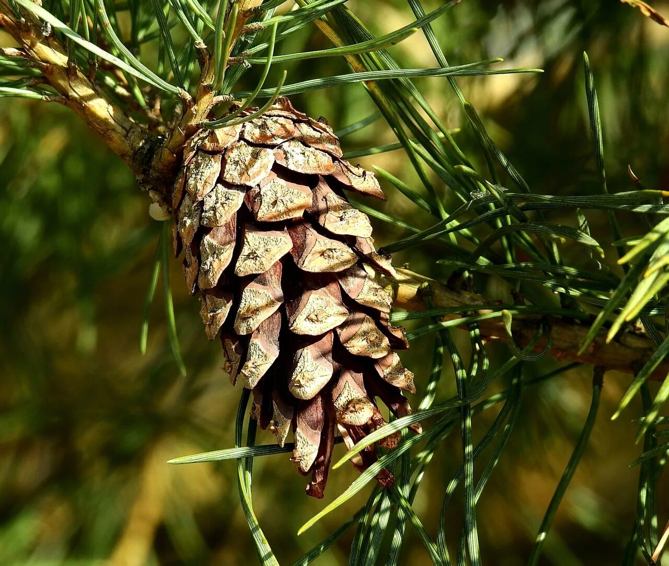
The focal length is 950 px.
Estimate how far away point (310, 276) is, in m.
0.130
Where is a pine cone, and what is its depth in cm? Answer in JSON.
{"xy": [291, 281], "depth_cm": 13.2}
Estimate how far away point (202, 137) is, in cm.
13.4
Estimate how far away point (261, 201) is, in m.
0.128
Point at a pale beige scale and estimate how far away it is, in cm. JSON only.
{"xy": [303, 159], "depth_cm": 13.1}
